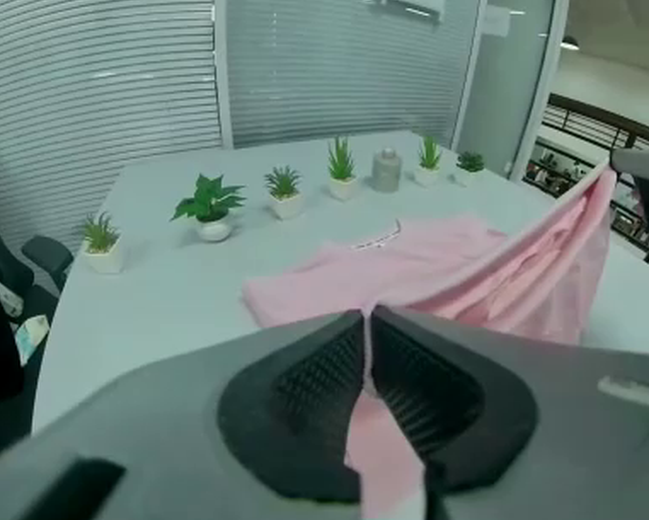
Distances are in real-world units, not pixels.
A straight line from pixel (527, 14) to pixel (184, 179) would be 2155 millimeters long.
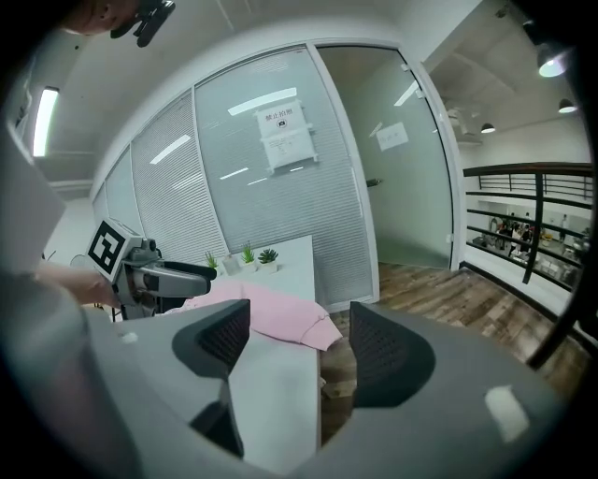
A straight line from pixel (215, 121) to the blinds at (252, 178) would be 615 millimeters long.
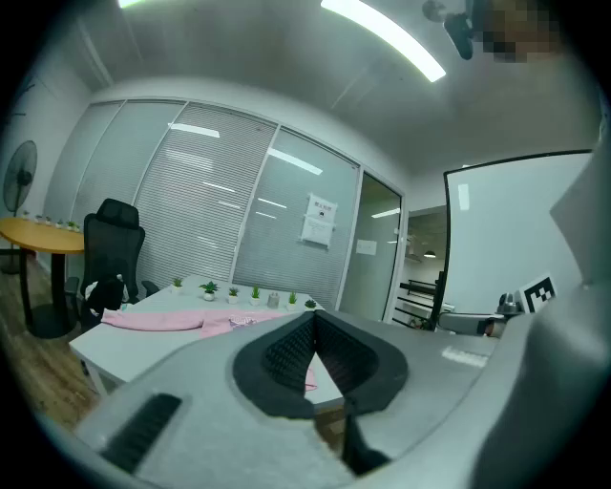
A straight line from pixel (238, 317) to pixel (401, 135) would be 2969 millimeters long.
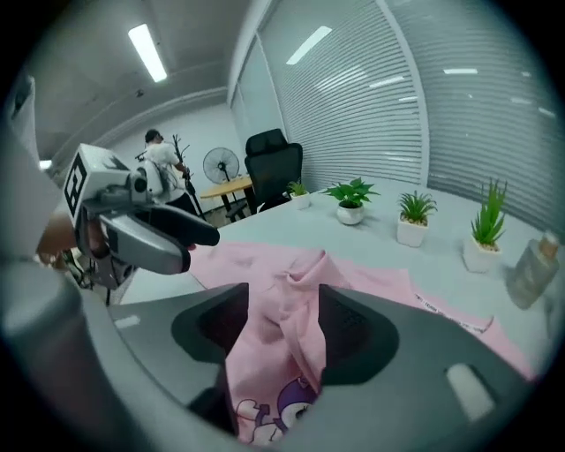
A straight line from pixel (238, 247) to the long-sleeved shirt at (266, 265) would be 102 millimeters long.
